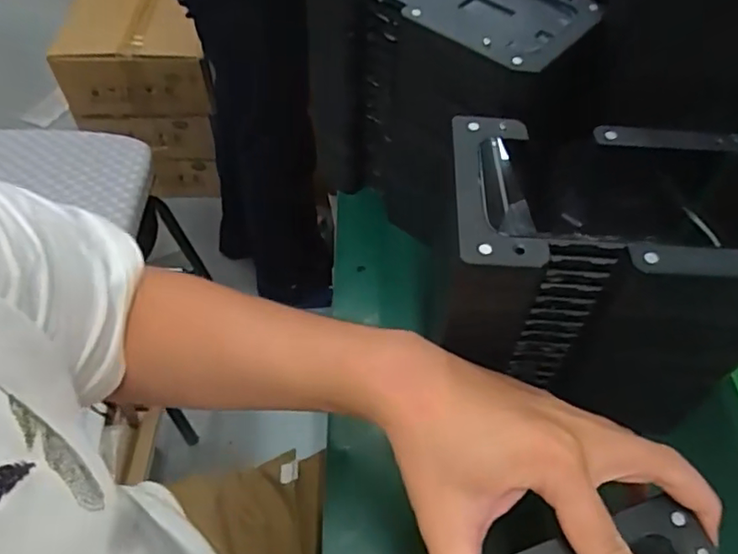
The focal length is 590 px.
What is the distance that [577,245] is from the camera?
293mm

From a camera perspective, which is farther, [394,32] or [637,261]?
[394,32]

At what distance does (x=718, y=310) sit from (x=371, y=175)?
1.084 ft

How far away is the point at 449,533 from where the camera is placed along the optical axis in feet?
0.892

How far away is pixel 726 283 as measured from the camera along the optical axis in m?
0.282

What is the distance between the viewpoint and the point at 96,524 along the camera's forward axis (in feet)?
0.845

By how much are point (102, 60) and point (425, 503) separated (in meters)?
1.251

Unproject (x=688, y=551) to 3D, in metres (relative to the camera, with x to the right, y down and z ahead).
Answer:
(0.149, 0.127, 0.272)

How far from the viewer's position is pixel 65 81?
1.324 metres

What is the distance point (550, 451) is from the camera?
0.270 metres

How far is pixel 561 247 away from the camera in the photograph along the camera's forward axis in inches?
11.57

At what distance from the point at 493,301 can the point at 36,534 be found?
212 millimetres

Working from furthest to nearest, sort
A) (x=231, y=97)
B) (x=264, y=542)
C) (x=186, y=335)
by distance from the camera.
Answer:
(x=231, y=97)
(x=264, y=542)
(x=186, y=335)

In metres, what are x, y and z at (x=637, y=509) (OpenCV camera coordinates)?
(0.130, 0.112, 0.283)

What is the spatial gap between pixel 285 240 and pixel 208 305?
119.6 centimetres

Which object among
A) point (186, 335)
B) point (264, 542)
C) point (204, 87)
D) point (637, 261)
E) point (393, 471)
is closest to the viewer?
point (637, 261)

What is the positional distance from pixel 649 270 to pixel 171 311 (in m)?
0.273

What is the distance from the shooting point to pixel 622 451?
0.916 ft

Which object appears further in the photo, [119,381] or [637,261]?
[119,381]

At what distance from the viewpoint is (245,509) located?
1.748ft

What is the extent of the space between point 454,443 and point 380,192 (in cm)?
31.0

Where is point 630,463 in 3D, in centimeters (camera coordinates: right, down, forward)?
(12.4, 8.8, 27.7)
